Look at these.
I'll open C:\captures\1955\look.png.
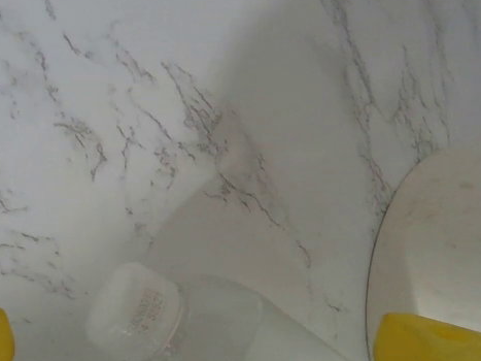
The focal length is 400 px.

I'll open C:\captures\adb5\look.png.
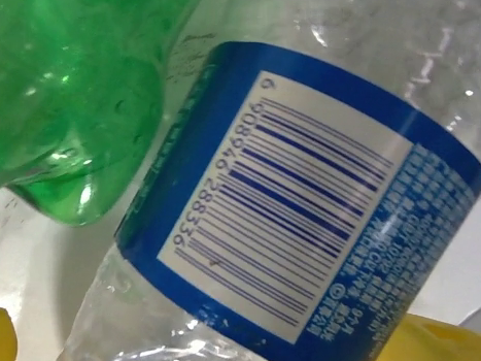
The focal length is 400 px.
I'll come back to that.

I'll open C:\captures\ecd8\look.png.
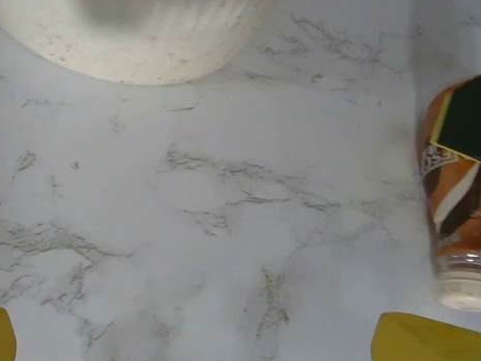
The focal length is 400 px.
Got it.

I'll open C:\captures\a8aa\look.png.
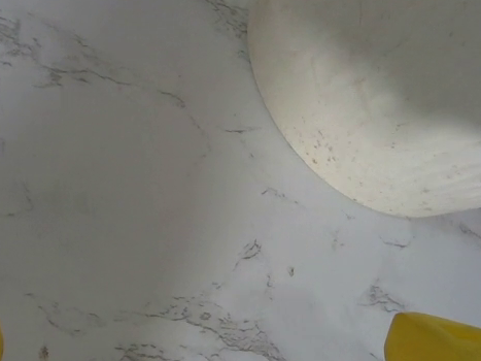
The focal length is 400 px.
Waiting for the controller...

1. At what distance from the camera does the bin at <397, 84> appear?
6.7 inches
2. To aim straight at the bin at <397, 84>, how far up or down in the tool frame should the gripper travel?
1.3 inches up
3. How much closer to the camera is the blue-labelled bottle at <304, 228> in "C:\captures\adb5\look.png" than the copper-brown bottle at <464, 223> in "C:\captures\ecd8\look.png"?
7.9 inches
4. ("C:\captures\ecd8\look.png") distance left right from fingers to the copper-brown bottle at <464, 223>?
7.0 inches to the right
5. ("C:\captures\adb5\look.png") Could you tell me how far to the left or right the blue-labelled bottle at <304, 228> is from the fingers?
0.7 inches to the right
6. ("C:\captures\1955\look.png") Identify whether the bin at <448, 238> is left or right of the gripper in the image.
right
